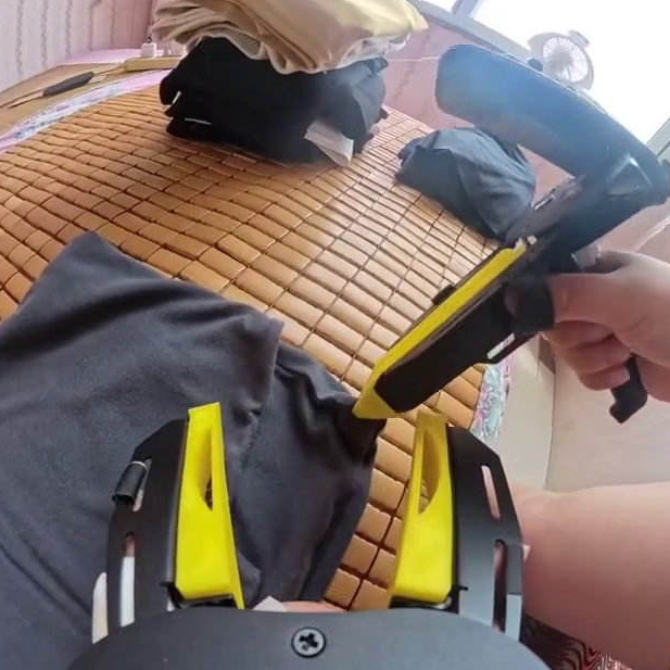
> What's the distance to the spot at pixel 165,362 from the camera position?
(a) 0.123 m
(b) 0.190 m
b
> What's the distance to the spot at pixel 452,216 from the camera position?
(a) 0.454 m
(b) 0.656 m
a
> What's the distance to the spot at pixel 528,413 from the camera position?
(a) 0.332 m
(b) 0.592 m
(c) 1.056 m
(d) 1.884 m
c
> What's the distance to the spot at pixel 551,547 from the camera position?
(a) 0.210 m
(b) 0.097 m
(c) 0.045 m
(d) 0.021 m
a
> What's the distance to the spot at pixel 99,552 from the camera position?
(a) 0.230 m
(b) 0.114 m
b
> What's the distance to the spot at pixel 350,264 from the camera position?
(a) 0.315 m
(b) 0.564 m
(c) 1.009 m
a
